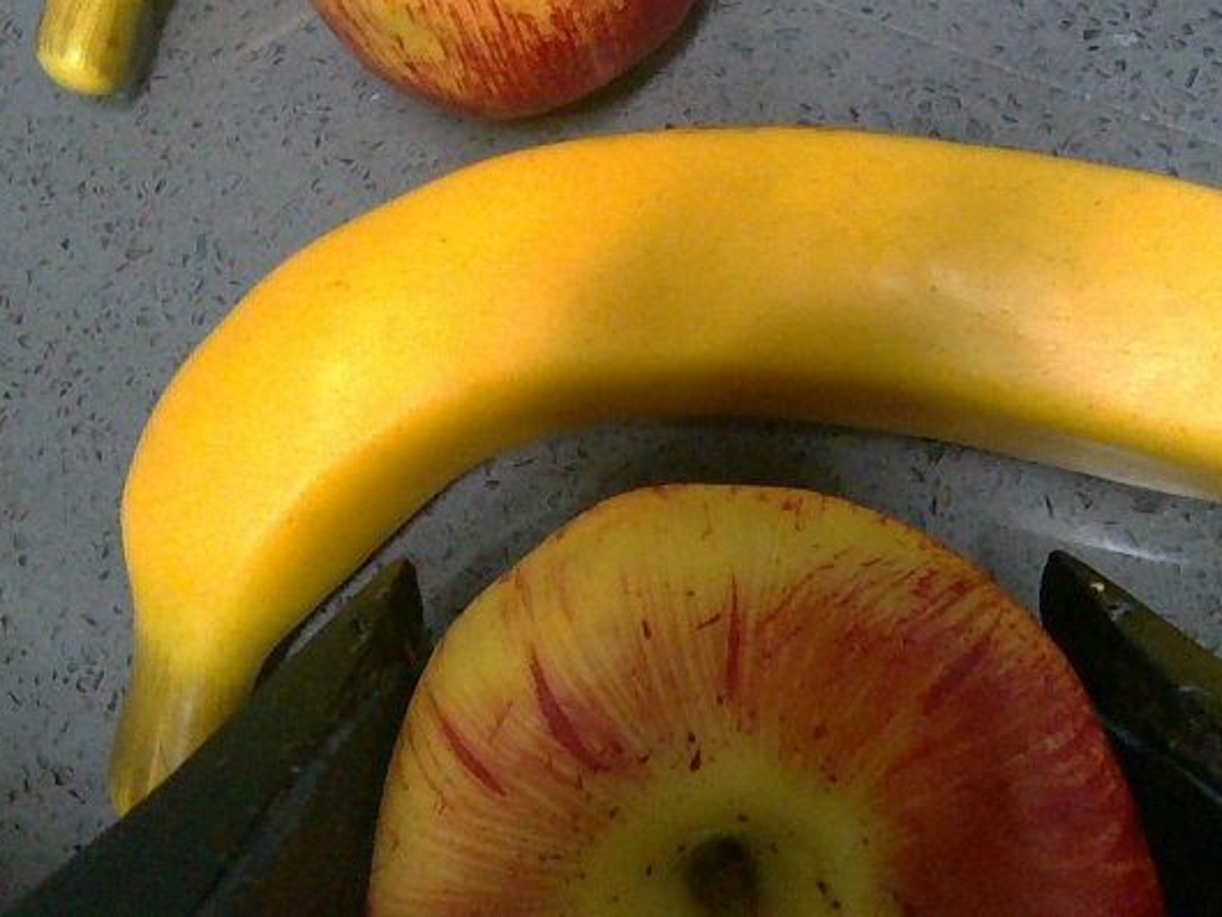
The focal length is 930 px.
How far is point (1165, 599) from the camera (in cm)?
12.0
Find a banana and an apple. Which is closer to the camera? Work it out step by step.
Banana: pixel (1126, 326), depth ≈ 10.0 cm
Apple: pixel (735, 698), depth ≈ 6.9 cm
Comparison: 6.9 < 10.0
Closer to the camera: apple
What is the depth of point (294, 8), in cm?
19.2
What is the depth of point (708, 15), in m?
0.166
